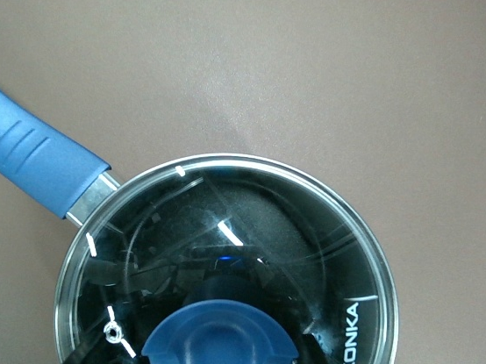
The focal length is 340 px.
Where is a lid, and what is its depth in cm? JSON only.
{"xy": [244, 229], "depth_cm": 18.5}
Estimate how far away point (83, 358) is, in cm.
12.7
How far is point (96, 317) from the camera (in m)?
0.178
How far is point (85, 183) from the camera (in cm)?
17.5
